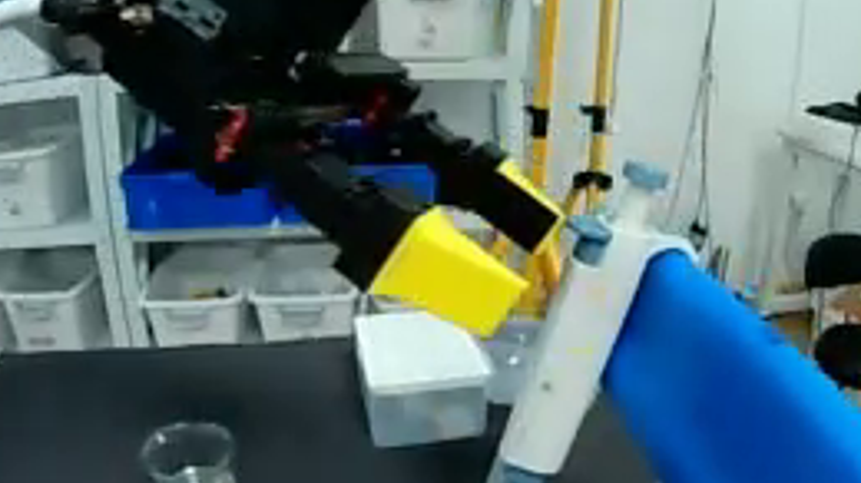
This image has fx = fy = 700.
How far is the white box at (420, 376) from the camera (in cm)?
58.3
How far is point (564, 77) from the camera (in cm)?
235.0
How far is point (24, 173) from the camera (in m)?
1.60
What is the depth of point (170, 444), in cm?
44.2
